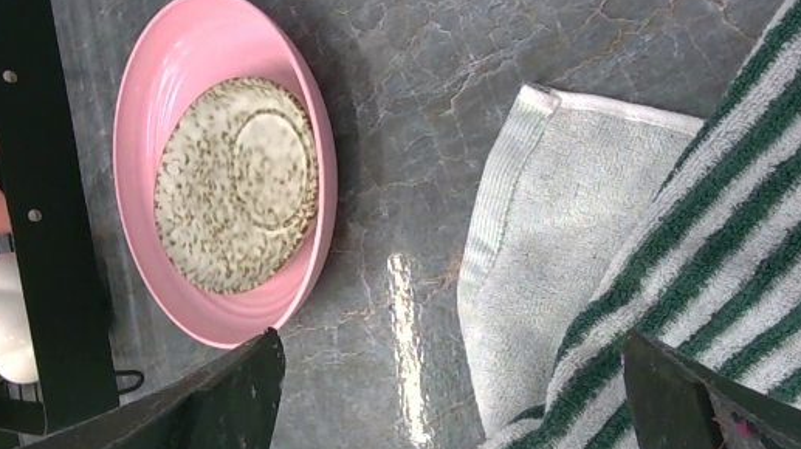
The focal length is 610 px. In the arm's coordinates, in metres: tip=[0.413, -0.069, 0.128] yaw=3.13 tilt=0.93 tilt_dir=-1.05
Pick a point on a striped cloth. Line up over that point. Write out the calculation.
Striped cloth: at (792, 256)
Where the gripper would land: (586, 302)
Error right in the picture ≈ 0.064 m
Error up in the picture ≈ 0.019 m
Picture right, in the arm's axes = (cos(yaw), sin(yaw)) = (cos(3.13), sin(3.13)) = (-1.000, 0.012)
Picture up, in the arm's axes = (-sin(yaw), cos(yaw)) = (-0.012, -1.000)
Move = error right × picture right + error up × picture up = 0.064 × (-1.000, 0.012) + 0.019 × (-0.012, -1.000) = (-0.064, -0.018) m
Goal = tip + move = (0.413, -0.069) + (-0.064, -0.018) = (0.349, -0.087) m
Length of the move = √((-0.064)² + (-0.018)²) = 0.066 m
Already lined up (within 0.02 m)? 0.066 ≥ 0.02, so no
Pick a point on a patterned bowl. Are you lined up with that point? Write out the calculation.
Patterned bowl: at (206, 39)
Where the gripper would land: (586, 302)
Error right in the picture ≈ -0.239 m
Error up in the picture ≈ 0.131 m
Picture right, in the arm's axes = (cos(yaw), sin(yaw)) = (cos(3.13), sin(3.13)) = (-1.000, 0.012)
Picture up, in the arm's axes = (-sin(yaw), cos(yaw)) = (-0.012, -1.000)
Move = error right × picture right + error up × picture up = -0.239 × (-1.000, 0.012) + 0.131 × (-0.012, -1.000) = (0.237, -0.134) m
Goal = tip + move = (0.413, -0.069) + (0.237, -0.134) = (0.650, -0.203) m
Length of the move = √(0.237² + (-0.134)²) = 0.272 m
Lined up (within 0.02 m)? 0.272 ≥ 0.02, so no
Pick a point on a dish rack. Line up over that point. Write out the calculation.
Dish rack: at (17, 93)
Where the gripper would land: (586, 302)
Error right in the picture ≈ -0.404 m
Error up in the picture ≈ 0.113 m
Picture right, in the arm's axes = (cos(yaw), sin(yaw)) = (cos(3.13), sin(3.13)) = (-1.000, 0.012)
Picture up, in the arm's axes = (-sin(yaw), cos(yaw)) = (-0.012, -1.000)
Move = error right × picture right + error up × picture up = -0.404 × (-1.000, 0.012) + 0.113 × (-0.012, -1.000) = (0.403, -0.118) m
Goal = tip + move = (0.413, -0.069) + (0.403, -0.118) = (0.816, -0.187) m
Length of the move = √(0.403² + (-0.118)²) = 0.420 m
Already lined up (within 0.02 m)? 0.420 ≥ 0.02, so no
